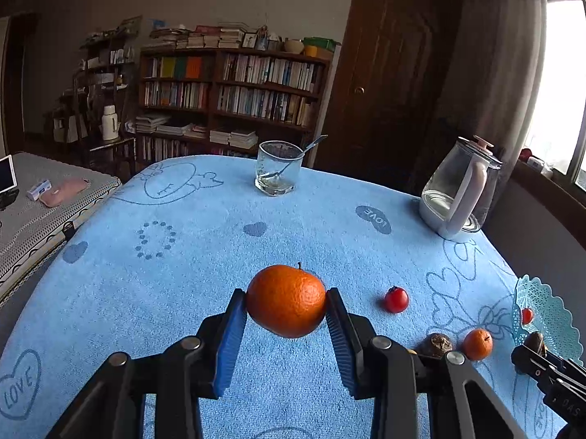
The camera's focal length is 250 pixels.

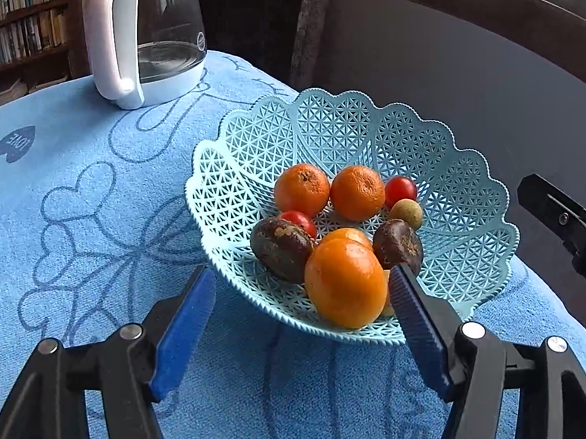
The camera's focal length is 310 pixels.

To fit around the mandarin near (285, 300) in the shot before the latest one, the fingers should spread 3.7 cm.
